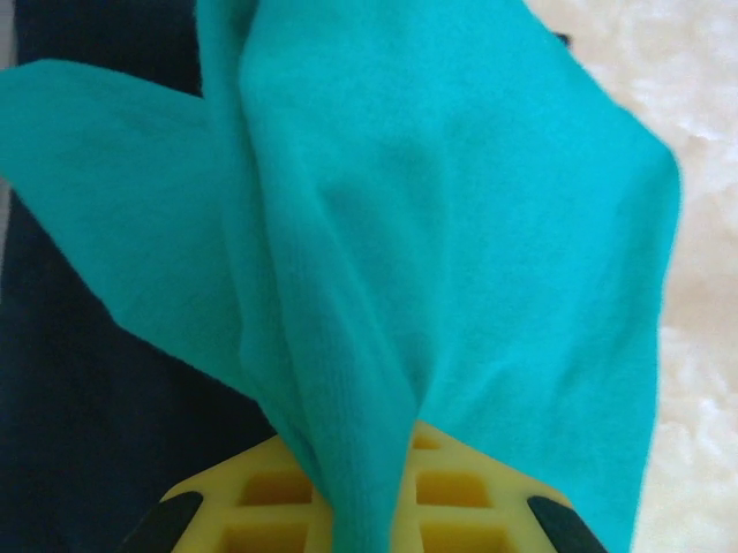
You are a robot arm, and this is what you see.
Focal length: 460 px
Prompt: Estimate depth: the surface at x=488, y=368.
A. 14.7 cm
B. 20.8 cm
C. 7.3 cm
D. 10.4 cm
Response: A.

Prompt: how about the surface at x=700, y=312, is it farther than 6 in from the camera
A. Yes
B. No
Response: A.

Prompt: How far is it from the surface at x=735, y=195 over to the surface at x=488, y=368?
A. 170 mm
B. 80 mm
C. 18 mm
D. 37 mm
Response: A.

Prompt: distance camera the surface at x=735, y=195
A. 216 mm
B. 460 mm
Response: A.

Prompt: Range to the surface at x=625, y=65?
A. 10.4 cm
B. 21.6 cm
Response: B.

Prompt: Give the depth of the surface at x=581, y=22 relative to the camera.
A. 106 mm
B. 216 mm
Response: B.

